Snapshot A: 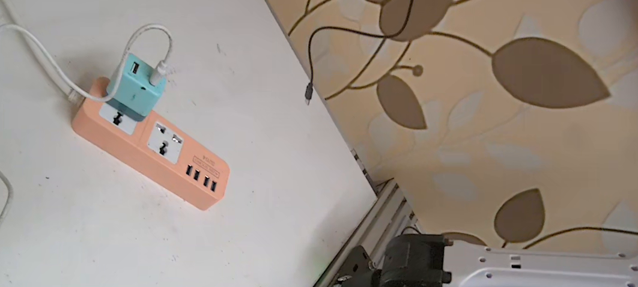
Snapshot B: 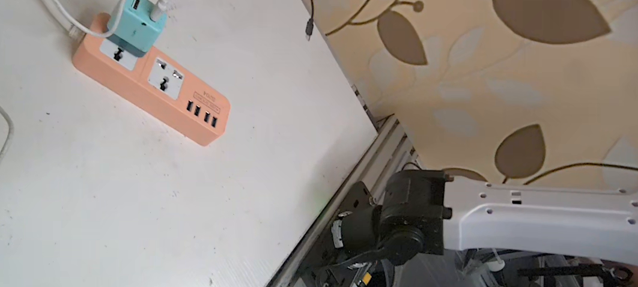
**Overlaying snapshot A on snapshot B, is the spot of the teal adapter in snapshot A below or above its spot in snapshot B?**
below

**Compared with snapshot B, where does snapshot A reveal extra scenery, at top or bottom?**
top

